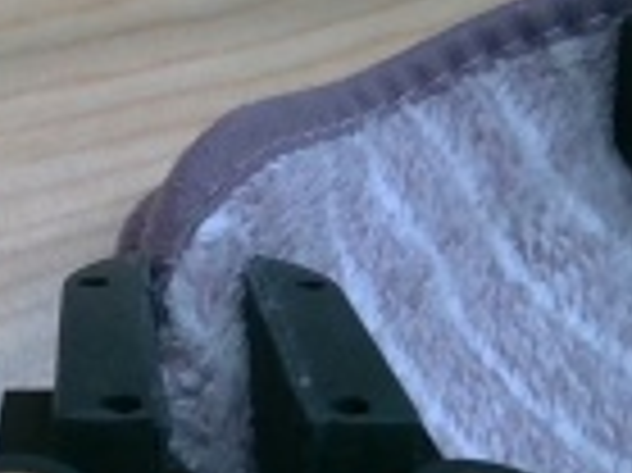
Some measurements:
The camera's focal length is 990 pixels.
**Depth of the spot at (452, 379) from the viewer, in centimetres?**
Around 12.3 cm.

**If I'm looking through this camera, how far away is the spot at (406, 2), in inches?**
It's about 8.4 in away.

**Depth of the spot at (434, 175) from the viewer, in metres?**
0.131 m.

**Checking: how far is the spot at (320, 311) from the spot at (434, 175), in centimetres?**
Roughly 4.6 cm in a straight line.

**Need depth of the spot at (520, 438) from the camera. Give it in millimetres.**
Maybe 125 mm.

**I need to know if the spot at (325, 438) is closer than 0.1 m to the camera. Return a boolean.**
True

